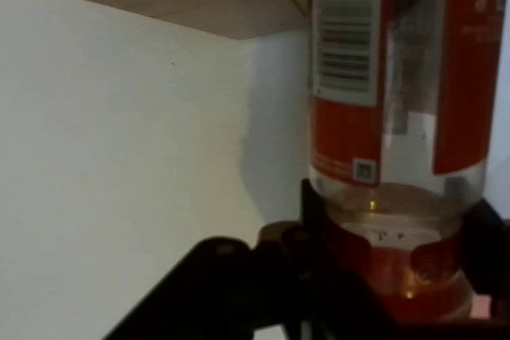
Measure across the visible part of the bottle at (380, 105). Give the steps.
Physical size ≈ 5.0 cm
Endpoints: (310, 104), (493, 109)
Apparent size = √((493 − 310)² + (109 − 104)²) = 183 px
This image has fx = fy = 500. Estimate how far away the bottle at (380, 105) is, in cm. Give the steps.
Depth = focal length × physical size / apparent size = 500 × 5.0 / 183 = 13.7 cm
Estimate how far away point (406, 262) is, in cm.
14.1
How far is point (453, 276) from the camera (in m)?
0.146
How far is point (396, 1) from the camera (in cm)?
12.0
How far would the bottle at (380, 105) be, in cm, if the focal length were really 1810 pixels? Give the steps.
Depth = focal length × physical size / apparent size = 1810 × 5.0 / 183 = 49.5 cm
